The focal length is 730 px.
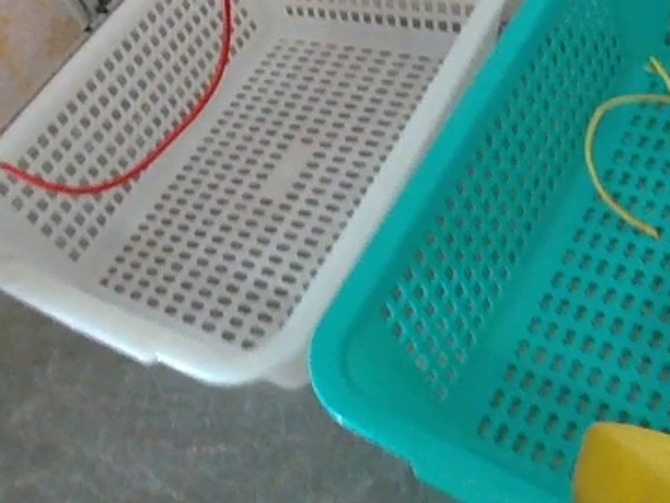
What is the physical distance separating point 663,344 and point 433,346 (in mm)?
111

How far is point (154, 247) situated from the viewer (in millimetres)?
492

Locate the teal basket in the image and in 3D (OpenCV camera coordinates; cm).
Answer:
(438, 396), at (4.9, 6.9, 36.4)

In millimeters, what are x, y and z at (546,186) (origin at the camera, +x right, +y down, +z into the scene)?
(116, -37, 413)

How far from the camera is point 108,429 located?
1.404 ft

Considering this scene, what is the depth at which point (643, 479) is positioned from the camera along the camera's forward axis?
85mm

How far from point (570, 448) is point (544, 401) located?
24 mm

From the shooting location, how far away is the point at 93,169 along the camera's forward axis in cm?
48.9

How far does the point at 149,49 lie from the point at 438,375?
31.2 cm

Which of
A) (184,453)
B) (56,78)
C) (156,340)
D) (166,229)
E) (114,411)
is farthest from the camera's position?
(166,229)

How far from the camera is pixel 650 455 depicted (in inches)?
3.38

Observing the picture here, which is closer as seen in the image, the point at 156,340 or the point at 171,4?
the point at 156,340

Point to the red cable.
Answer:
[227,25]

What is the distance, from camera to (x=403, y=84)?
51.7cm

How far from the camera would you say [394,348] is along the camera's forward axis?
1.083 ft

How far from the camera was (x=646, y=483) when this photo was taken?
0.276ft

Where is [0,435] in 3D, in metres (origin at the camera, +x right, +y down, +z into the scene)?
(-0.209, 0.115, 0.445)

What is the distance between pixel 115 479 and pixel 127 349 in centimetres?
12.0

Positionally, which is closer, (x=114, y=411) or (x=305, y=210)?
(x=114, y=411)
